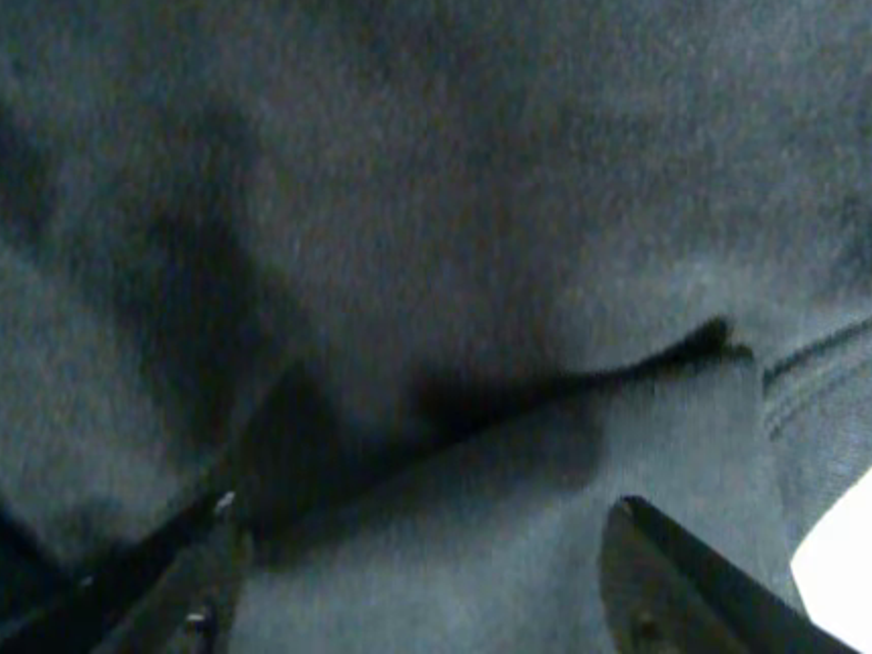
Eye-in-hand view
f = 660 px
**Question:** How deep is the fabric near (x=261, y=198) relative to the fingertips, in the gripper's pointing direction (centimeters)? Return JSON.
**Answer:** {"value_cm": 3}

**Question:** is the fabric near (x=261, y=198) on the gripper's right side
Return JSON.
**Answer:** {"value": false}

